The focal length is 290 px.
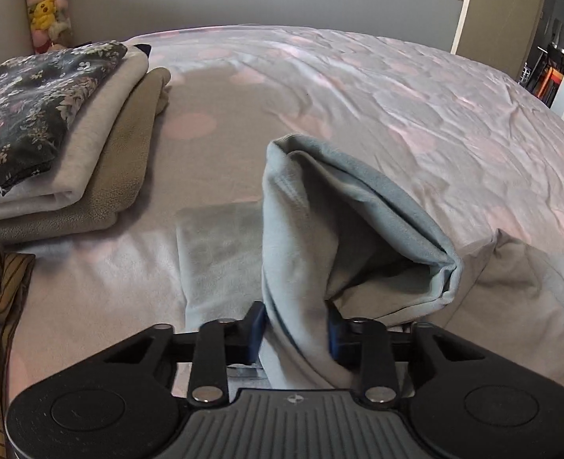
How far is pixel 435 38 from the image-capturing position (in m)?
1.41

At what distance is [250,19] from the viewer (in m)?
1.39

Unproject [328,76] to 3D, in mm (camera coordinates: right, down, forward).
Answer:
(85, -287, 495)

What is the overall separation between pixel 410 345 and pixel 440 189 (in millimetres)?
272

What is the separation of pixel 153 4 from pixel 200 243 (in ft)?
5.97

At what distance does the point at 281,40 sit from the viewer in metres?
0.67

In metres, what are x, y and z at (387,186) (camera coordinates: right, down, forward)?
(0.057, -0.024, 0.153)

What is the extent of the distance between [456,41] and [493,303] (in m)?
1.93

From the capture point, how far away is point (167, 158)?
0.31 metres

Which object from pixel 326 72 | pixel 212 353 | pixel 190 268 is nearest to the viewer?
pixel 212 353

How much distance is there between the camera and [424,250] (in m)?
0.15

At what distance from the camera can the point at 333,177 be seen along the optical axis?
15.4 centimetres

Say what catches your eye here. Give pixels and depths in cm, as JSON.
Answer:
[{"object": "bed", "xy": [411, 104], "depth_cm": 45.2}, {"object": "pale grey-blue garment", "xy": [332, 226], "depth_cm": 16.5}]

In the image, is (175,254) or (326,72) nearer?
(175,254)

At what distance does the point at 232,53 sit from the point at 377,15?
4.510 ft

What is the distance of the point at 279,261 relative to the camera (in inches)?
5.26

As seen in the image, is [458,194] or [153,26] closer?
[458,194]

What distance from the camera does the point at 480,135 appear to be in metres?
0.41
